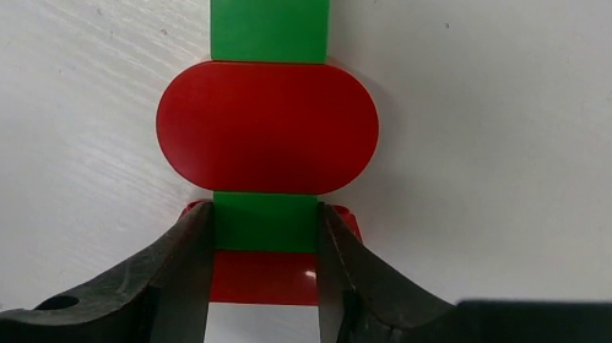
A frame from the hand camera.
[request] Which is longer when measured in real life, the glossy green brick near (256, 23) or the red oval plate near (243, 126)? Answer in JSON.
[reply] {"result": "red oval plate"}
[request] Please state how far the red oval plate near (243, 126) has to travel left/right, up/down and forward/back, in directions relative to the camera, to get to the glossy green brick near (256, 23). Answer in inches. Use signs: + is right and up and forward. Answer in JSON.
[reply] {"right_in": 0.2, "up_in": 1.1, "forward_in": -0.3}
